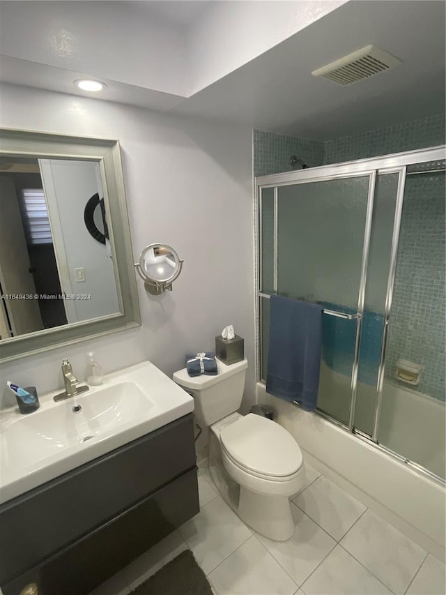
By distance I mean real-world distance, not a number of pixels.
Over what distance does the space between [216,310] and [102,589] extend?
141 centimetres

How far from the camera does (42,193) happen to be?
3.88ft

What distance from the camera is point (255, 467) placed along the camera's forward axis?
136cm

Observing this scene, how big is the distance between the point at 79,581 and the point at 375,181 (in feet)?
6.66

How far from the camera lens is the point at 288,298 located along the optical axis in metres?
1.77

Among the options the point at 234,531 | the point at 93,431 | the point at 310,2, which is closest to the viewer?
the point at 310,2

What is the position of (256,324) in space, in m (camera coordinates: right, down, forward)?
(0.24, 0.19, 2.10)

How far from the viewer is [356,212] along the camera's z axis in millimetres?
1455

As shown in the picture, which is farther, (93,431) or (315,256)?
(315,256)

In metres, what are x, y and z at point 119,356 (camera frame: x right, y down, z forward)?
(-0.53, 0.30, 1.50)

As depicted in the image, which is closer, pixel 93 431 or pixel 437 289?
pixel 93 431

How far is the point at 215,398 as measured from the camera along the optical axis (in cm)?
163

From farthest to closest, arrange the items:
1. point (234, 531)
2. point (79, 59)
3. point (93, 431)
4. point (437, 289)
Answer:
point (437, 289) → point (234, 531) → point (93, 431) → point (79, 59)

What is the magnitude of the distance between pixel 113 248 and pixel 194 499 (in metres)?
1.24

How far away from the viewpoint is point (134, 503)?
1187 mm

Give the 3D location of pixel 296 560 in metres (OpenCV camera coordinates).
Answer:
(0.35, 1.24, 1.39)

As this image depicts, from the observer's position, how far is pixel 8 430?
1119 mm

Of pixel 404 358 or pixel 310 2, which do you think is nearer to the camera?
pixel 310 2

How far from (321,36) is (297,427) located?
6.46 ft

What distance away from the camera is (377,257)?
1.42m

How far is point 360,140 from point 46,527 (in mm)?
2587

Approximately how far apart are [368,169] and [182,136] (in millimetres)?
919

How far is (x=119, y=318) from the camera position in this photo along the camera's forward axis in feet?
4.77
